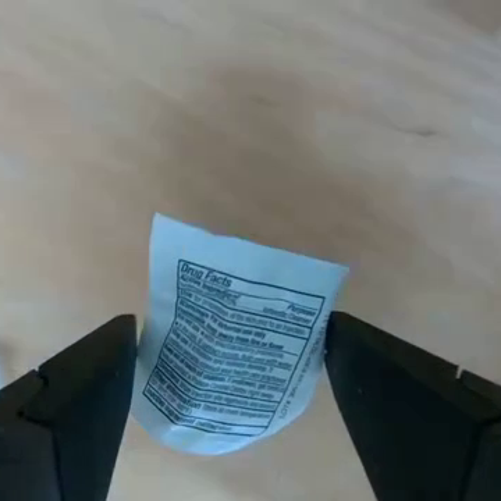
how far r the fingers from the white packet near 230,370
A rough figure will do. My estimate: 1 cm.
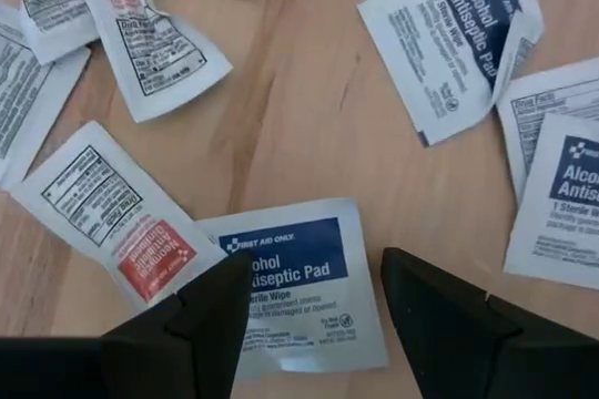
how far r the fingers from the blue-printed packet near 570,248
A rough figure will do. My estimate: 7 cm.
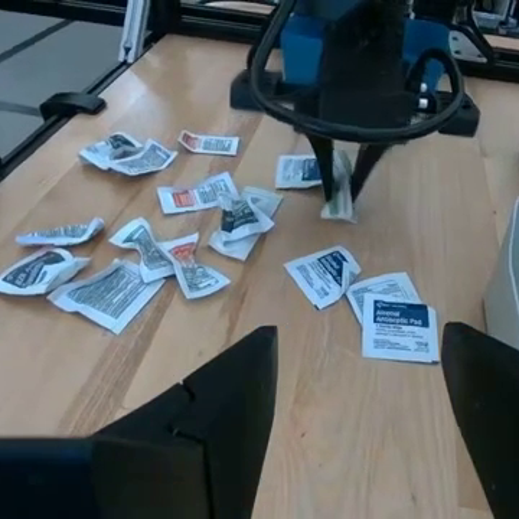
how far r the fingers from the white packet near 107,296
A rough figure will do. My estimate: 25 cm.
